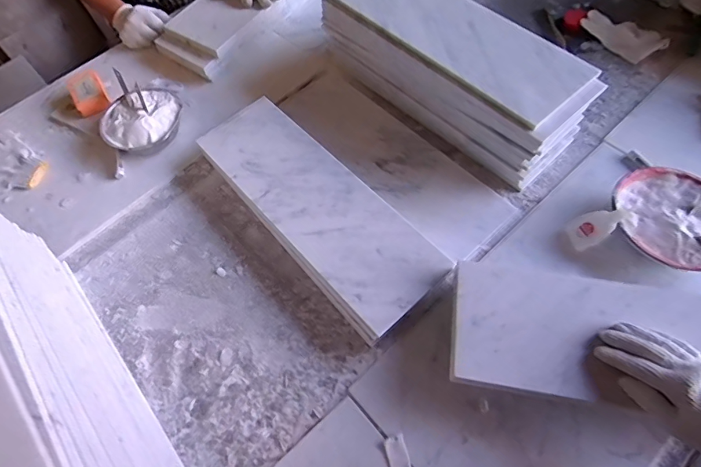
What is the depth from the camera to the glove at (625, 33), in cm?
85.8
